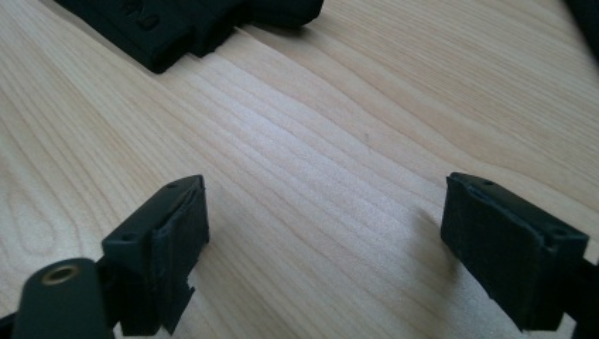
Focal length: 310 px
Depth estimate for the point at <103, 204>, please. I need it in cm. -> Roughly 10.7cm
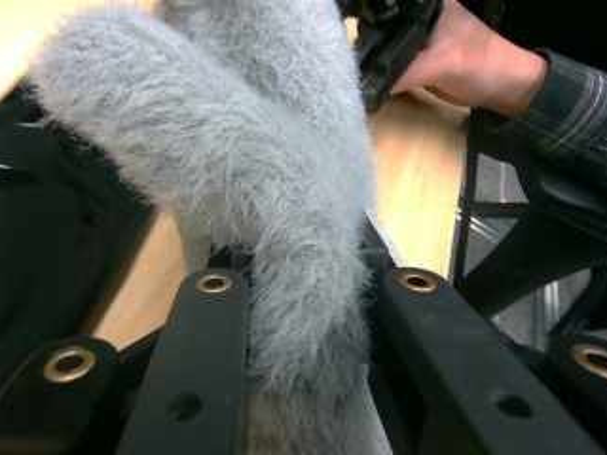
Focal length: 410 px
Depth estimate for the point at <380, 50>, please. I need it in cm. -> Roughly 26.4cm
